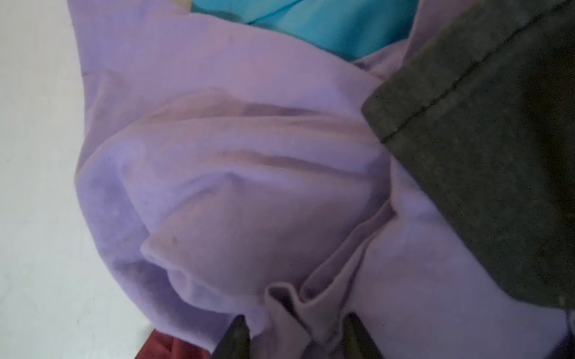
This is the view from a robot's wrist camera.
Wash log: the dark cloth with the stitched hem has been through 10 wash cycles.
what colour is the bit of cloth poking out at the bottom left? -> Dark red
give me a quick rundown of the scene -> A pile of crumpled cloth items lies on a pale surface, with a large lavender one in the middle. A dark grey piece with a stitched hem overlaps it on the right, a bright blue one shows at the top and a bit of dark red pokes out at the bottom left. Two dark gripper tips are visible at the bottom edge, close to a fold in the lavender cloth.
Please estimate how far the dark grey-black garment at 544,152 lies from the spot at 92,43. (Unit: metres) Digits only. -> 0.208
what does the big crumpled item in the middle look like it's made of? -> Soft woven or knit fabric
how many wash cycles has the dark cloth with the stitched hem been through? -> 10 wash cycles
